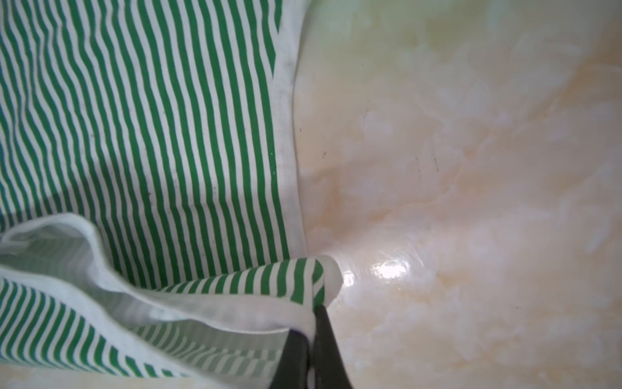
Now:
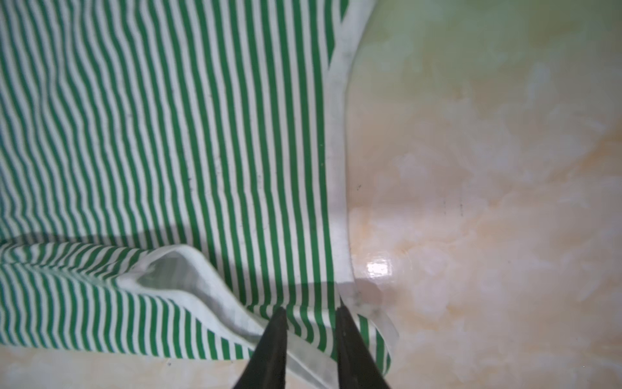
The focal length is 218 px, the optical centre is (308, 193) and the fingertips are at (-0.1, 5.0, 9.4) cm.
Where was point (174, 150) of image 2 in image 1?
[133, 166]
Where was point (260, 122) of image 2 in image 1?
[212, 135]
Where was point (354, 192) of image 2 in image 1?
[319, 160]
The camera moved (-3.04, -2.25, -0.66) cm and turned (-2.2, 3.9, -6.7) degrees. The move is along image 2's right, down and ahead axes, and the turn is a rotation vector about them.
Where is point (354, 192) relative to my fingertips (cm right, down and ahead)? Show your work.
Same point in image 1: (319, 160)
Lens distortion: small
Without the rotation = (319, 160) rotated by (2.2, -3.9, 6.7) degrees = (308, 152)
Parallax in x = 308 − 354 = -46 px
Pixels from centre = 308 − 308 = 0 px
Depth = (focal length × move right − pixels from centre × move ahead) / parallax = (218 × (-3.04) − 0 × (-0.66)) / (-46) = (-662.72 − 0) / (-46) = -662.72 / (-46) = 14.4 cm
Right of the camera = (x − centre x) × depth / focal length = (354 − 308) × 14.4 / 218 = 3.0 cm
Down from the camera = (y − centre y) × depth / focal length = (192 − 193) × 14.4 / 218 = -0.1 cm
Offset = (right, down, depth) − fingertips = (3.0, -0.1, 14.4) − (-0.1, 5.0, 9.4) = (3.1, -5.1, 5.0) cm
Between the fingers? no
